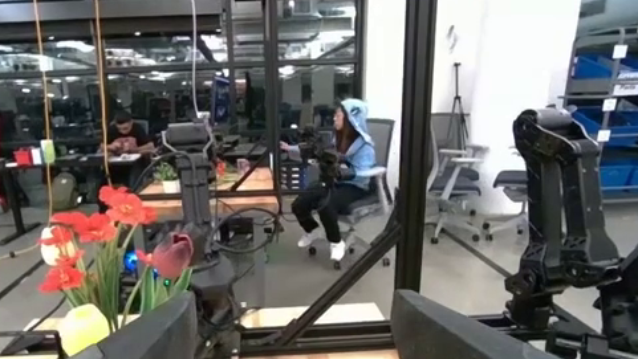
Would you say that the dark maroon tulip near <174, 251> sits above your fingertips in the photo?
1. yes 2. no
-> 1.
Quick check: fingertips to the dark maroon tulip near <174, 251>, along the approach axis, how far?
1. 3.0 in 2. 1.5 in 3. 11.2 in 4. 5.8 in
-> 3.
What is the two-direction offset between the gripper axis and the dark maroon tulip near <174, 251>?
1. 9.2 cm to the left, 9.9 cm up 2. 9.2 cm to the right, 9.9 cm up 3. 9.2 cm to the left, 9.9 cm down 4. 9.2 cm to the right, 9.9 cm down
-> 3.
